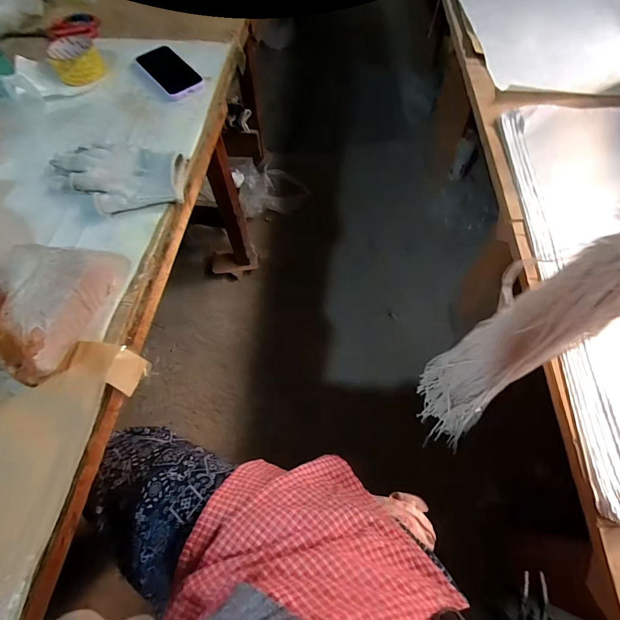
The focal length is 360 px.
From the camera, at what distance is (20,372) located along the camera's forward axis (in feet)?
1.099

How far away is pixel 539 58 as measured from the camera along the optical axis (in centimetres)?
94.2

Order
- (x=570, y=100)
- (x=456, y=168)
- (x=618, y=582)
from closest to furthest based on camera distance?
(x=618, y=582), (x=570, y=100), (x=456, y=168)

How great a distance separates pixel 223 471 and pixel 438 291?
913 millimetres

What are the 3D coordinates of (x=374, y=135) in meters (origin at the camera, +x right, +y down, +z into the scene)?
(0.307, -0.829, 1.709)

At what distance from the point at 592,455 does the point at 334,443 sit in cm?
67.6

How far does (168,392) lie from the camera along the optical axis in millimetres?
1103

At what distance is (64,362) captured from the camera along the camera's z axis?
1.327 feet

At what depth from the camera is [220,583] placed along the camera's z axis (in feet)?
1.042

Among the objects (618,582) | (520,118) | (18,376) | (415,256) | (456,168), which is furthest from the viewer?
(456,168)

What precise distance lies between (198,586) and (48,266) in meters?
0.360

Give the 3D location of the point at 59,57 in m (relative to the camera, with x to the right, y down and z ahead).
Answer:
(-0.455, -0.458, 0.653)

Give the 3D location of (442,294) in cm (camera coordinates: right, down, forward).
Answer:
(42.1, -5.1, 114.6)

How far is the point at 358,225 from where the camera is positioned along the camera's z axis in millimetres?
1326

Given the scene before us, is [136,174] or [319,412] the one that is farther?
[319,412]

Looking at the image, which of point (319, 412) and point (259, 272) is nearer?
point (319, 412)

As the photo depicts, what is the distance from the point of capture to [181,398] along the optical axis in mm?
1087

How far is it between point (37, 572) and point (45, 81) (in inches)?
29.16

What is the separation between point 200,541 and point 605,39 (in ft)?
4.659

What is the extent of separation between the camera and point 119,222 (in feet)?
1.727

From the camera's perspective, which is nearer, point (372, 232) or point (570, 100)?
point (570, 100)

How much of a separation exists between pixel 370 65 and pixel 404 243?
963 millimetres

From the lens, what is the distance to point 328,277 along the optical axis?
124.2 centimetres
